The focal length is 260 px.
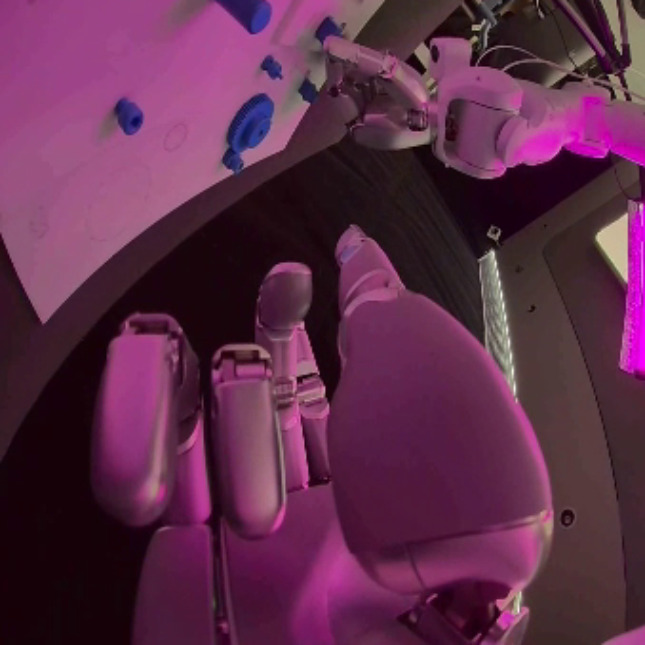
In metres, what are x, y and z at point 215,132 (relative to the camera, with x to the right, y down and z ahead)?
(-0.109, -0.151, 0.221)

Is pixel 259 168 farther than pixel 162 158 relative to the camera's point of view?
Yes

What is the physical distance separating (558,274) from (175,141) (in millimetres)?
2401

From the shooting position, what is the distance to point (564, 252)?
60.46 inches

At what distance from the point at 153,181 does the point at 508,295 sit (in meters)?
2.439

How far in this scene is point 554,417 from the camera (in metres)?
1.052

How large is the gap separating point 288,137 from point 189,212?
19.7 centimetres

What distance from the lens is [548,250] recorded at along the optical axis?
1.699 m

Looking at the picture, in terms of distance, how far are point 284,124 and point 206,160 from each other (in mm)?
152

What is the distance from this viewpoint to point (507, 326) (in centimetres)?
172.0

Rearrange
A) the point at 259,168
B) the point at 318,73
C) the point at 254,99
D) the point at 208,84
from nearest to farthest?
1. the point at 208,84
2. the point at 254,99
3. the point at 318,73
4. the point at 259,168

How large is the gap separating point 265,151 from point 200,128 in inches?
6.86

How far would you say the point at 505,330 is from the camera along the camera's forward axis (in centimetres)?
172.2

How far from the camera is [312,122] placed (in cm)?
44.3

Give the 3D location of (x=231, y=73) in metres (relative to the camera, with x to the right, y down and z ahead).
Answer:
(-0.081, -0.167, 0.173)

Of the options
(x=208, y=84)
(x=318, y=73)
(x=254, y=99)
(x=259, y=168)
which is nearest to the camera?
(x=208, y=84)

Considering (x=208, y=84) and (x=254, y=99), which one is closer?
(x=208, y=84)

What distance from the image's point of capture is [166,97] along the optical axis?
137 mm

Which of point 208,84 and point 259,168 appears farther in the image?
point 259,168

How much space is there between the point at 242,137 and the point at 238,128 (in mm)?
18

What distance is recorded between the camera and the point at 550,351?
127.7 cm

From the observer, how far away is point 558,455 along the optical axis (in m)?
0.930

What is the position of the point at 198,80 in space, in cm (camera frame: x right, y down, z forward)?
(-9.6, -14.5, 15.1)
